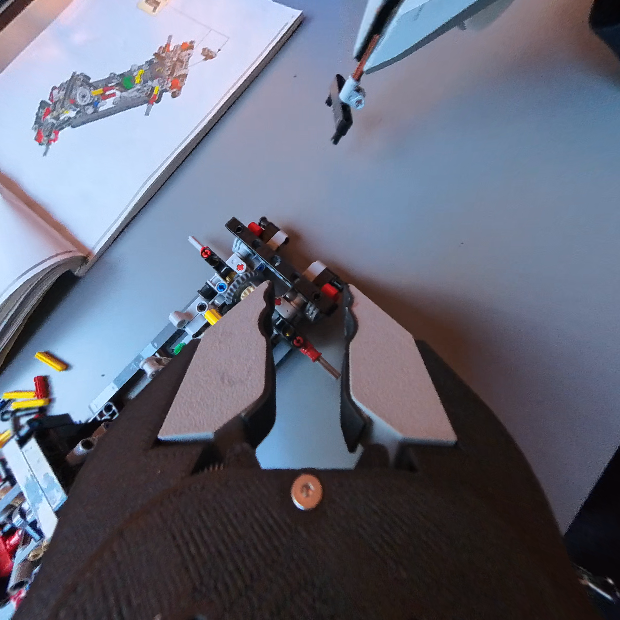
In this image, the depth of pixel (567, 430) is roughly 5.8 inches.
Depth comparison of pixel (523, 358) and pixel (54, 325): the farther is pixel (54, 325).
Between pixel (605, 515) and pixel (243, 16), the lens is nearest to pixel (605, 515).
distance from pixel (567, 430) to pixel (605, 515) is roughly 1.8 inches
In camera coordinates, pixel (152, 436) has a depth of 2.5 inches.
